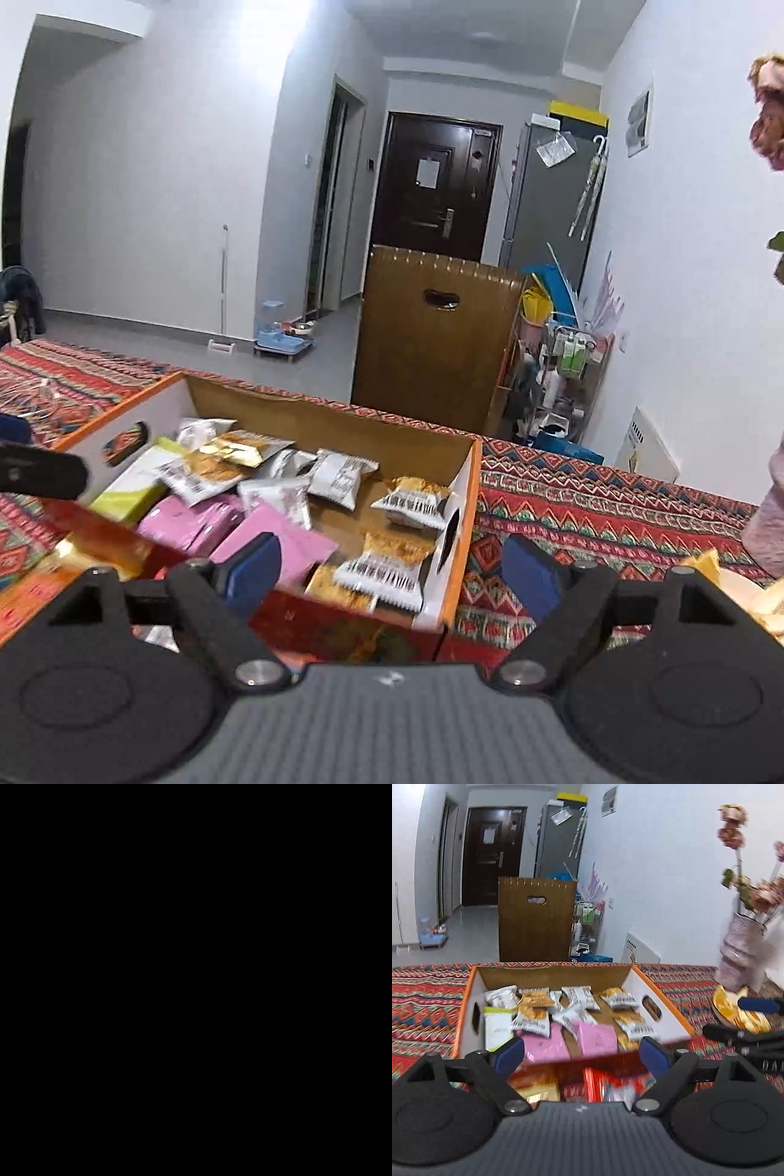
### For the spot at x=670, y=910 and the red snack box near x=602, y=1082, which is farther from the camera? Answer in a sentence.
The spot at x=670, y=910 is deeper.

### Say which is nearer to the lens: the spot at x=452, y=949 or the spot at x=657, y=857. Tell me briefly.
The spot at x=657, y=857, it seems.

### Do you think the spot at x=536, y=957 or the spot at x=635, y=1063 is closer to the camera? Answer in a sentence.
That's the spot at x=635, y=1063.

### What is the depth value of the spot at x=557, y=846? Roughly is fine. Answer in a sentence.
The spot at x=557, y=846 sits about 249 centimetres away.

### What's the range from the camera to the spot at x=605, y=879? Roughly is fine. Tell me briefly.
Around 194 centimetres.

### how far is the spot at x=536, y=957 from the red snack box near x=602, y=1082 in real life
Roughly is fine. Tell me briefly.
About 99 centimetres, straight-line.

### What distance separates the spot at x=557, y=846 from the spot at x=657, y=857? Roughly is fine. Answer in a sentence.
My estimate is 180 centimetres.

